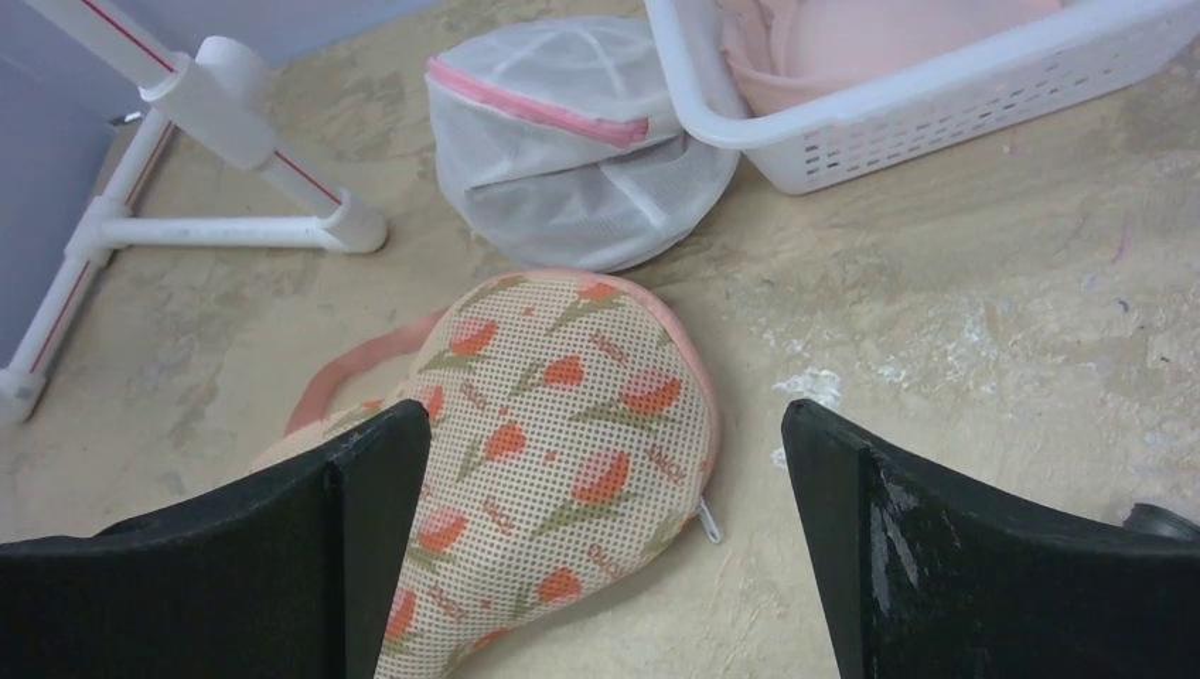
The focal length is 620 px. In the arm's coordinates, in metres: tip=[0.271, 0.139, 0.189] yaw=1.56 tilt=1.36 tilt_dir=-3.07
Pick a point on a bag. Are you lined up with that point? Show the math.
Bag: at (561, 382)
Where the gripper would land if lowered straight down: (752, 526)
Gap right in the image ~ -0.077 m
Gap up in the image ~ 0.066 m
Image right, in the arm's axes = (cos(yaw), sin(yaw)) = (cos(1.56), sin(1.56)) = (0.011, 1.000)
Image up, in the arm's axes = (-sin(yaw), cos(yaw)) = (-1.000, 0.011)
Move = gap right * image right + gap up * image up = -0.077 * (0.011, 1.000) + 0.066 * (-1.000, 0.011) = (-0.067, -0.076) m
Target = tip + move = (0.271, 0.139) + (-0.067, -0.076) = (0.204, 0.063) m
Length of the move = sqrt((-0.067)**2 + (-0.076)**2) = 0.101 m
Lined up (within 0.02 m)? 0.101 >= 0.02, so no
